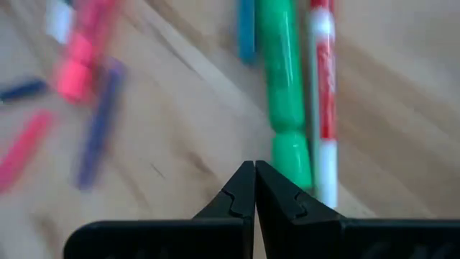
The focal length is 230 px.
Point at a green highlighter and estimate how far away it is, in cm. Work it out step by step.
Position in the image: (278, 38)
Opposite edges: (267, 96), (302, 92)
Span in pixels = sqrt((302 - 267)^2 + (96 - 92)^2) = 35 px
Physical span: about 1.7 cm
Distance = focal length * physical span / span in pixels = 230 * 1.7 / 35 = 11.2 cm
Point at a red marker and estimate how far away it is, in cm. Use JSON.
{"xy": [77, 70], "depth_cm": 16.3}
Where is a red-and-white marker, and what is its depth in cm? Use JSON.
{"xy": [325, 51], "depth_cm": 11.4}
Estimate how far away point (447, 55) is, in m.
0.101
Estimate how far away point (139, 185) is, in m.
0.142
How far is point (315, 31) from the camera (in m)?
0.116
